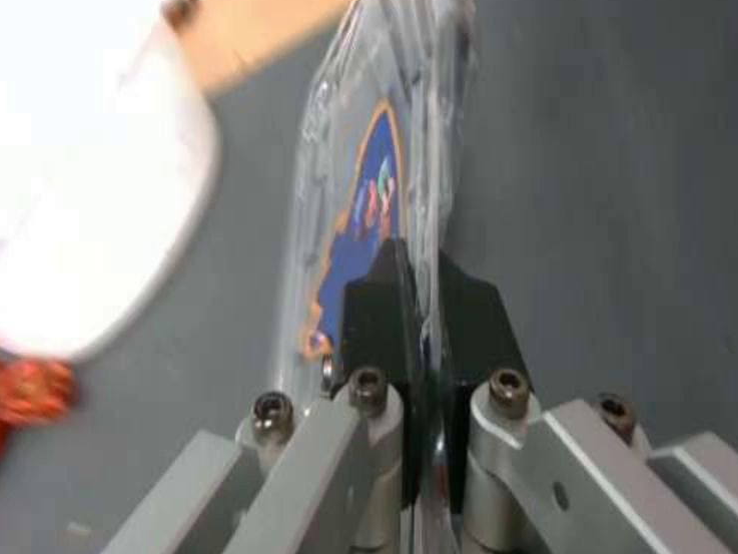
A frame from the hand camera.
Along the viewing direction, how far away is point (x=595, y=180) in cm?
Its depth is about 19.5cm.
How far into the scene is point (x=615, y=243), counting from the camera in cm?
17.8cm, roughly.
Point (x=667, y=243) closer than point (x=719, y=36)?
Yes.
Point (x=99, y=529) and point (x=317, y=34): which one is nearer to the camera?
Point (x=99, y=529) sits closer.
